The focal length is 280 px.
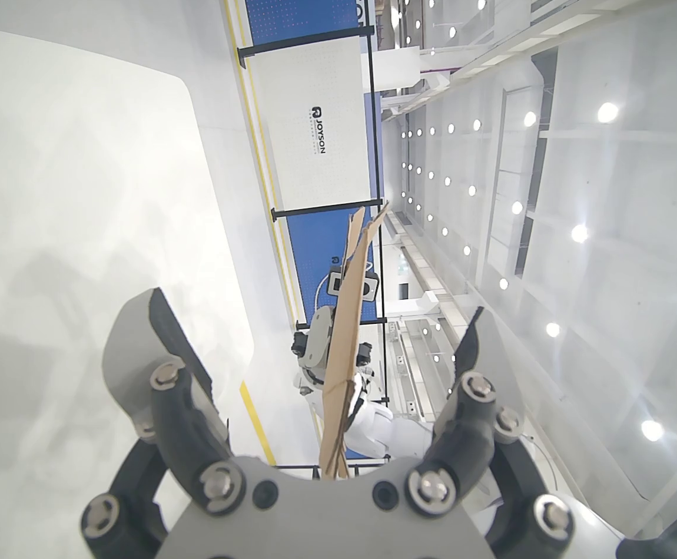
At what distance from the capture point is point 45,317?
221mm

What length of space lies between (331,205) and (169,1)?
6.320 ft

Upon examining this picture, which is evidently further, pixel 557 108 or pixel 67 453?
pixel 557 108

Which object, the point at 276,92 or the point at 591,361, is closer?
the point at 276,92

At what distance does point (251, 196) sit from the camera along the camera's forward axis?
2.536 m

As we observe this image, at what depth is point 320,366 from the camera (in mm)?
310

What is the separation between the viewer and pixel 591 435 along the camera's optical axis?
352.2 centimetres

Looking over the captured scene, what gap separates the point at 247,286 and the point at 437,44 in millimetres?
5937

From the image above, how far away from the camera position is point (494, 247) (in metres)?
5.139

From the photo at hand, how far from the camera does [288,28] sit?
7.931ft

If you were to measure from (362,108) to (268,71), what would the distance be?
0.913 meters

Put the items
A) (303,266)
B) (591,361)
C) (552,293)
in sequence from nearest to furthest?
(303,266)
(591,361)
(552,293)

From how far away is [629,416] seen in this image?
10.308 feet

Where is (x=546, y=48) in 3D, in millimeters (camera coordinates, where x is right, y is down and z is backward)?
(2873, -3198, -3823)

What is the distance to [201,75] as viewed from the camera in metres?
1.789

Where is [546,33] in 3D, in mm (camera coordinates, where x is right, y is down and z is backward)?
(2642, -3130, -3503)

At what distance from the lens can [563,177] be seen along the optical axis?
3.890m

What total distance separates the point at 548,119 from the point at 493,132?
2.991ft

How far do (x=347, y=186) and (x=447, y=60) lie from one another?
3390mm

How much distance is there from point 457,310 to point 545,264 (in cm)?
202.9

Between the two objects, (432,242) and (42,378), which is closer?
(42,378)

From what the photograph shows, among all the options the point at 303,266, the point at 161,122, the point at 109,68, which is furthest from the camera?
the point at 303,266

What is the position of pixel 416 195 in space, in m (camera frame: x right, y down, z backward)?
(1.880, -2.013, -6.958)
